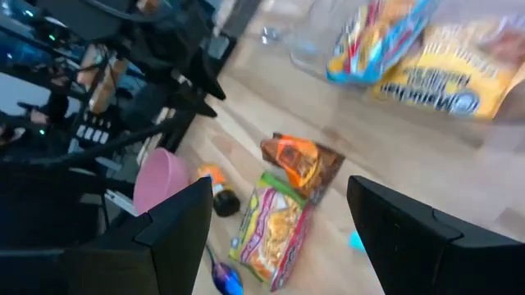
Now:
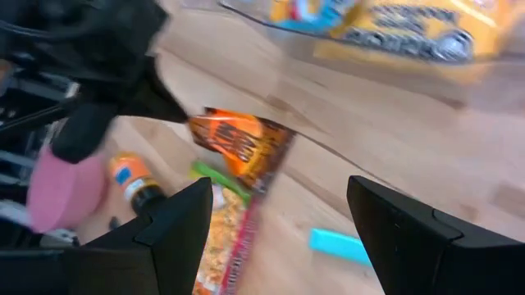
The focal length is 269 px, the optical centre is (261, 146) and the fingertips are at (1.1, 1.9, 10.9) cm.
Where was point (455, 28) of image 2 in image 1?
[465, 89]
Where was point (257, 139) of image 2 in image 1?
[314, 160]
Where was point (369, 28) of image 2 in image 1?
[402, 83]
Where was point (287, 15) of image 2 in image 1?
[342, 70]
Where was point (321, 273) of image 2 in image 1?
[358, 268]
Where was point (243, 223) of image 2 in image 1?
[299, 223]
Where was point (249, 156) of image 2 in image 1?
[306, 172]
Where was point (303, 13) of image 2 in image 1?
[354, 70]
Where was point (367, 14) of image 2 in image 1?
[402, 72]
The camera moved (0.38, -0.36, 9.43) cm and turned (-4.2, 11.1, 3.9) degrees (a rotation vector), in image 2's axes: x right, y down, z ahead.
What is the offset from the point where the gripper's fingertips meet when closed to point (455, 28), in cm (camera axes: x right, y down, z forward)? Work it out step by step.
Same point in image 1: (465, 89)
Lens distortion: small
Without the rotation = (465, 89) rotated by (4.2, -11.1, -3.9) degrees = (391, 65)
Parallax in x = 391 - 455 = -64 px
Pixels from centre = 391 - 261 = 130 px
Depth = (focal length * move right - pixels from centre * move ahead) / parallax = (269 * 0.38 - 130 * 9.43) / (-64) = (102.22 - 1225.9) / (-64) = -1123.68 / (-64) = 17.6 cm
Right of the camera ~ 12.9 cm
Down from the camera ~ -7.9 cm
Offset = (right, down, depth) - fingertips = (12.9, -7.9, 17.6) - (1.1, 1.9, 10.9) = (11.8, -9.8, 6.7) cm
Between the fingers? no
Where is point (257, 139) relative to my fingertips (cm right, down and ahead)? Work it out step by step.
Same point in image 1: (314, 160)
Lens distortion: small
Without the rotation = (314, 160) rotated by (4.2, -11.1, -3.9) degrees = (261, 138)
Parallax in x = 261 - 257 = 4 px, too small to triangulate
Depth by eye ~ 29.8 cm
Right of the camera = (x - centre x) * depth / focal length = (257 - 261) * 29.8 / 269 = -0.4 cm
Down from the camera = (y - centre y) * depth / focal length = (139 - 146) * 29.8 / 269 = -0.8 cm
Offset = (right, down, depth) - fingertips = (-0.4, -0.8, 29.8) - (1.1, 1.9, 10.9) = (-1.5, -2.7, 18.9) cm
Between the fingers? no
